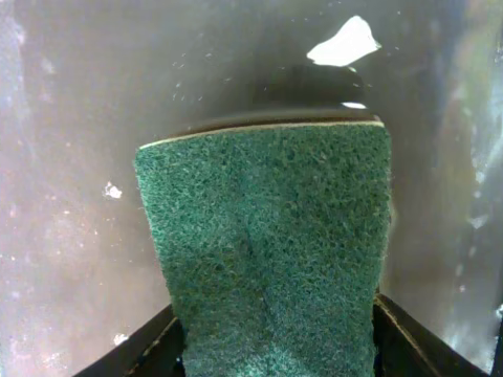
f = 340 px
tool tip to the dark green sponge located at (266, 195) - 3.9 centimeters
